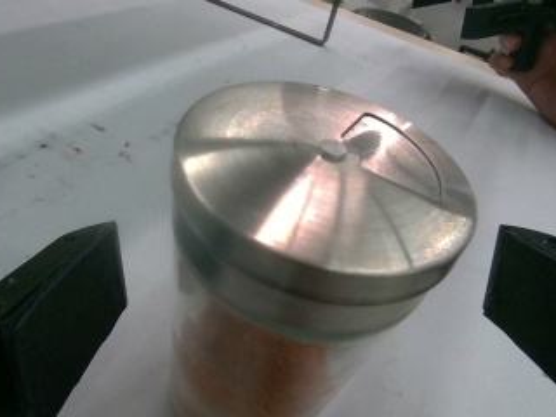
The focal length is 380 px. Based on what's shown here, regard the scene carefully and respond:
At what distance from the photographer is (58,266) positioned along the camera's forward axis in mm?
68

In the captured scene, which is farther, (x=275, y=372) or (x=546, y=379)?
(x=546, y=379)

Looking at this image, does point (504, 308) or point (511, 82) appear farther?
point (511, 82)

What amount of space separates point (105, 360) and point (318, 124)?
4.37 inches

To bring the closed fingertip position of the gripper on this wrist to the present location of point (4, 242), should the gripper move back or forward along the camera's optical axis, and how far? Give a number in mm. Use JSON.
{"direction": "forward", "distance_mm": 35}

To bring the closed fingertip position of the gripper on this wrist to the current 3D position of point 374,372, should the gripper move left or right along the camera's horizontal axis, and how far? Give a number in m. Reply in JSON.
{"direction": "right", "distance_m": 0.031}

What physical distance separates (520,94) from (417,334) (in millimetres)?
369

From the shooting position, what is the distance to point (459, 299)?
0.598 ft

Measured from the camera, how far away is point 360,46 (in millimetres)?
421

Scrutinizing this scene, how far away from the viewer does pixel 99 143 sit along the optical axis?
20.6cm

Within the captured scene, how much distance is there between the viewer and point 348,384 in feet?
0.457

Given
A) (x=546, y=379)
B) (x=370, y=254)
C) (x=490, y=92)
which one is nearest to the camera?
(x=370, y=254)

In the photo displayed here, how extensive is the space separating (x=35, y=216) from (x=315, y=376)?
0.491ft

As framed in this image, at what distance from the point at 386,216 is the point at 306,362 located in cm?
2.8

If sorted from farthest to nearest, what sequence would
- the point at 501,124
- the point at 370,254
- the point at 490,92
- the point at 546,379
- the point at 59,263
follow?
the point at 490,92 > the point at 501,124 > the point at 546,379 > the point at 59,263 > the point at 370,254

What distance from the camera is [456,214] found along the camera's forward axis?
56 mm

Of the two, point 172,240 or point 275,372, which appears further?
point 172,240

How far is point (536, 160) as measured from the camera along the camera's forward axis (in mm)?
306

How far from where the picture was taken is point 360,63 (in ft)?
1.252

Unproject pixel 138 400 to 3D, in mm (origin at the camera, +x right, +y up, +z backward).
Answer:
(-45, -62, -119)

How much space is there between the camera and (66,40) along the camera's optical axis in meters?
0.285

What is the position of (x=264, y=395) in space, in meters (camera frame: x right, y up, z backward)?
(-0.003, -0.036, -0.072)

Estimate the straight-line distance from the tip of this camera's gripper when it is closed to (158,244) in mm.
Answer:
79

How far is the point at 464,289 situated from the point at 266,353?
15.8 centimetres

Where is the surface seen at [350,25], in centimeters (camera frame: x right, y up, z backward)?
(8.9, 22.8, -47.0)

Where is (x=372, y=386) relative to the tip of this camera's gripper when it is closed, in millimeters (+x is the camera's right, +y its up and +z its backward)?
(30, -59, -28)

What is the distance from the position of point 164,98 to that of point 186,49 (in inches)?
3.50
